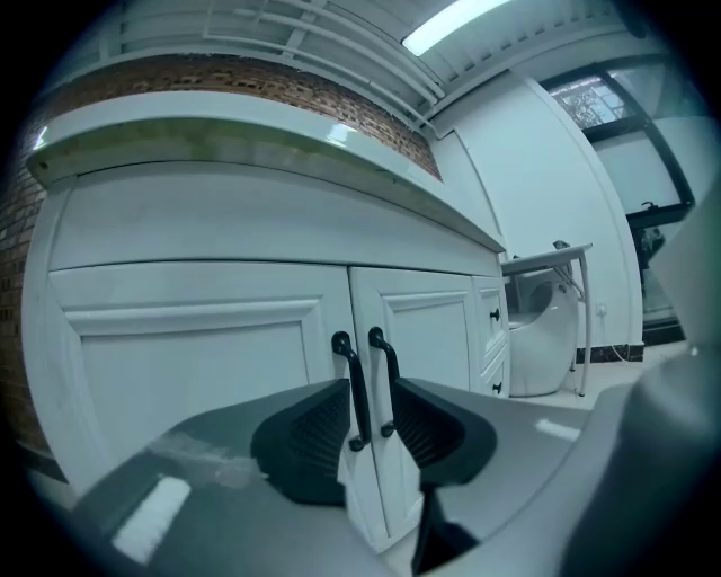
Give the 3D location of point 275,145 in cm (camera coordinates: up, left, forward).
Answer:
(11.7, 7.1, 10.4)

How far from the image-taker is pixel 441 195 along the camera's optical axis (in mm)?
219

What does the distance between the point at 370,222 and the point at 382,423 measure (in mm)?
220

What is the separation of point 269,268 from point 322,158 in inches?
4.29

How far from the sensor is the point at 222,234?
3.77 inches

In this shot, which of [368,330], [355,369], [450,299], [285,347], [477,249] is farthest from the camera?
[477,249]

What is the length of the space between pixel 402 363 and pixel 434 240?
0.620ft

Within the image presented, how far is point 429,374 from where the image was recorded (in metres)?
0.209

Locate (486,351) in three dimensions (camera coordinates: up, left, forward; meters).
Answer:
(-0.144, -0.288, 0.338)

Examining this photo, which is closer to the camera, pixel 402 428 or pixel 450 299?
pixel 402 428

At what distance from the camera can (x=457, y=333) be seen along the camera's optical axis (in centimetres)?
25.8

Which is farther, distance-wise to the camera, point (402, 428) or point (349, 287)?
point (349, 287)

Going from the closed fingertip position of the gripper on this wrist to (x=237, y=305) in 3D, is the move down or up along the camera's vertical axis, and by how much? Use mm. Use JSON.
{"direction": "up", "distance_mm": 43}

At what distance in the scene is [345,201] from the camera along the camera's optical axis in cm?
16.2

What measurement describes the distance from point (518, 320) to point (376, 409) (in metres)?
0.978

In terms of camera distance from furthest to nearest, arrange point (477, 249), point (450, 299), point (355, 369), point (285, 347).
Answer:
point (477, 249), point (450, 299), point (355, 369), point (285, 347)

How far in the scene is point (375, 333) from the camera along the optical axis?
0.158 m

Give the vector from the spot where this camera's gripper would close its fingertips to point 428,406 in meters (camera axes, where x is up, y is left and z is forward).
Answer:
(0.000, -0.022, -0.043)

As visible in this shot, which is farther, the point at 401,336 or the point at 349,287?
the point at 401,336

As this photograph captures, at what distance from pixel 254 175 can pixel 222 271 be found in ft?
0.278

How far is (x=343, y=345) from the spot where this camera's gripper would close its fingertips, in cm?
3.6

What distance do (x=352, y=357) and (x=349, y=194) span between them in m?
0.162

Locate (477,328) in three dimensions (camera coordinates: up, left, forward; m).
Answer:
(-0.080, -0.236, 0.312)

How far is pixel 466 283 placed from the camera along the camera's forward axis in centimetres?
30.5

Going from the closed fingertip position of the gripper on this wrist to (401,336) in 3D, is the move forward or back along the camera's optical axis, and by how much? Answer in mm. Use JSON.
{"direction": "forward", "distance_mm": 74}

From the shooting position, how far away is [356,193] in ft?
0.566

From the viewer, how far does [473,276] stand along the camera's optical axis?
13.17 inches
